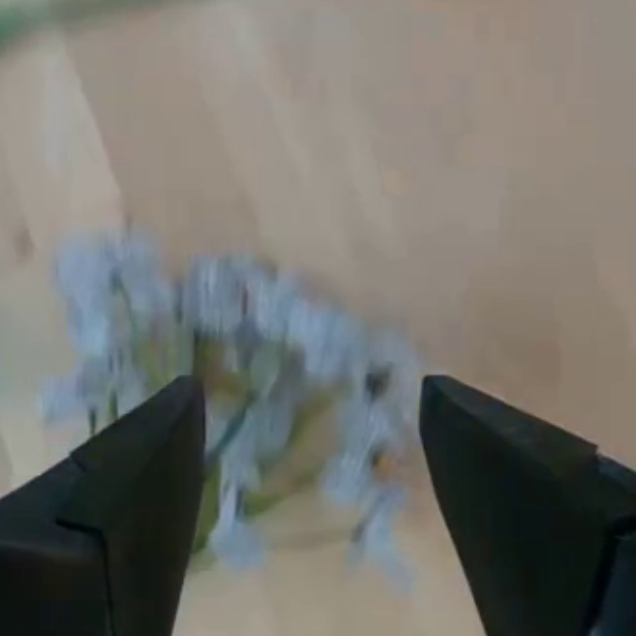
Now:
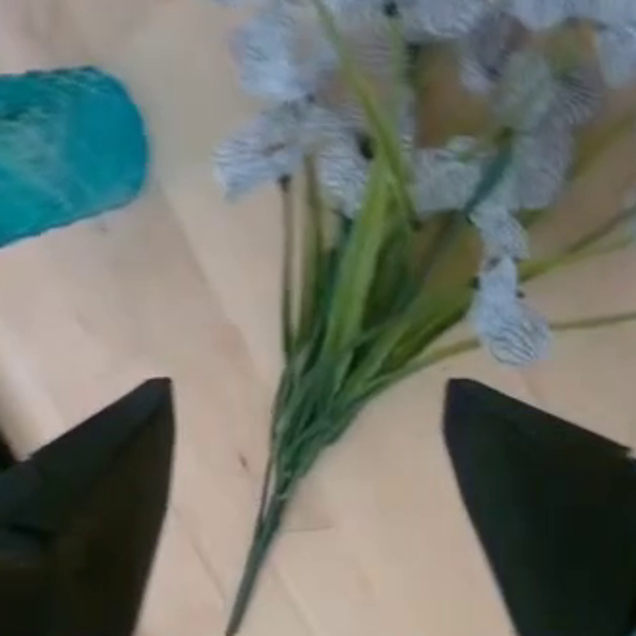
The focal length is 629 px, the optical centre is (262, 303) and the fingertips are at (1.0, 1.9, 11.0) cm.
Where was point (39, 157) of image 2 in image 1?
out of view
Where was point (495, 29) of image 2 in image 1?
[245, 335]
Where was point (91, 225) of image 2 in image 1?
out of view
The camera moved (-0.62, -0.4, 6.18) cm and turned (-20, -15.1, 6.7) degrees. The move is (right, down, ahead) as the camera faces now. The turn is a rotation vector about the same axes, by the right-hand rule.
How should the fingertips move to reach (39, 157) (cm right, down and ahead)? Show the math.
Match in image 1: out of view, so can't triangulate
Depth: about 19.4 cm
Right of the camera = (x - centre x) * depth / focal length = (39 - 262) * 19.4 / 629 = -6.9 cm
Down from the camera = (y - centre y) * depth / focal length = (157 - 303) * 19.4 / 629 = -4.5 cm
Offset = (right, down, depth) - fingertips = (-6.9, -4.5, 19.4) - (1.0, 1.9, 11.0) = (-7.9, -6.4, 8.4) cm
Is that point where the fingertips would close? no
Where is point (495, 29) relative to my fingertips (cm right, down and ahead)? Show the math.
Match in image 1: (245, 335)
Lens distortion: small
Corrected for the turn = (245, 335) rotated by (20, 15.1, -6.7) degrees = (409, 98)
Disparity in x = 409 - 495 = -86 px
Pixels from centre = 409 - 262 = 147 px
Depth = (focal length * move right - pixels from centre * move ahead) / disparity = (629 * (-0.62) - 147 * 6.18) / (-86) = (-389.98 - 908.46) / (-86) = -1298.44 / (-86) = 15.1 cm
Right of the camera = (x - centre x) * depth / focal length = (495 - 262) * 15.1 / 629 = 5.6 cm
Down from the camera = (y - centre y) * depth / focal length = (29 - 303) * 15.1 / 629 = -6.6 cm
Offset = (right, down, depth) - fingertips = (5.6, -6.6, 15.1) - (1.0, 1.9, 11.0) = (4.6, -8.5, 4.1) cm
Is that point where the fingertips would close? no
